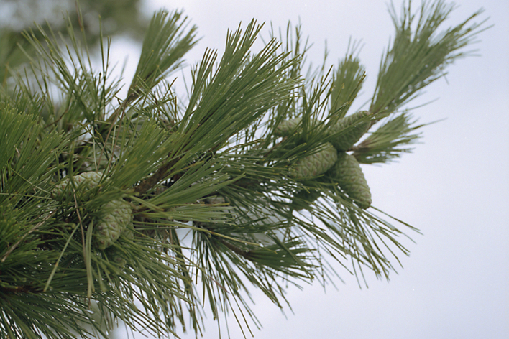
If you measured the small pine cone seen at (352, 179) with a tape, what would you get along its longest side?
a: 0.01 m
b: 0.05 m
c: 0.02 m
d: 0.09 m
b
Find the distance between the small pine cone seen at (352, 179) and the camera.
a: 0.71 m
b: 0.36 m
a
